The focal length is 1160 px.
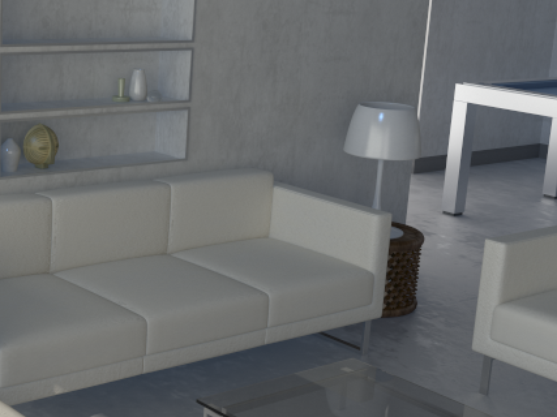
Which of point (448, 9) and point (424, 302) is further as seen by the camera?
point (448, 9)

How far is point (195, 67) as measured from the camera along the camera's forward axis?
4.89m

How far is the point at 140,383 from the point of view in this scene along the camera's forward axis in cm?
426

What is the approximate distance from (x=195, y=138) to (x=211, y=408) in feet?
5.39

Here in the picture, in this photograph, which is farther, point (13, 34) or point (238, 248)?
point (238, 248)

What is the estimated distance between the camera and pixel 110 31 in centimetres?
481

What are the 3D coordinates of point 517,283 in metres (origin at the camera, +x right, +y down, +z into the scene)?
(0.88, 0.28, 4.42)

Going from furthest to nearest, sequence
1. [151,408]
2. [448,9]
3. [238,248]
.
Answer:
[448,9], [238,248], [151,408]

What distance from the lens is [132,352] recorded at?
387 centimetres

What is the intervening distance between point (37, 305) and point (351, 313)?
136 centimetres

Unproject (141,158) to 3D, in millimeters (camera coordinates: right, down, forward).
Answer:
(-587, -216, 4930)

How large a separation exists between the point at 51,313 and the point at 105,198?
2.39 ft

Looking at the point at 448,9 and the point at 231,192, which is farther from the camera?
the point at 448,9

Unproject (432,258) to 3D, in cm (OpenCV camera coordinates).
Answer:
(82, 27, 635)

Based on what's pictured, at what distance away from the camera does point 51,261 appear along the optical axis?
4.31 m

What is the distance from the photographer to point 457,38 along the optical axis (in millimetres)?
8684

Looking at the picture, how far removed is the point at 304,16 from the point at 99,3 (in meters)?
1.00

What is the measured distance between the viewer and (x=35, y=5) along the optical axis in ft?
14.9

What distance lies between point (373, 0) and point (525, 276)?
1.73m

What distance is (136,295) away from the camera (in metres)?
4.08

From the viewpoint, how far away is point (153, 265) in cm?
446

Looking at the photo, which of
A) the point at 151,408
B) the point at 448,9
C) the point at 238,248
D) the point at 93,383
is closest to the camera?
the point at 93,383

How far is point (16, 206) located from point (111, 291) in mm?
467
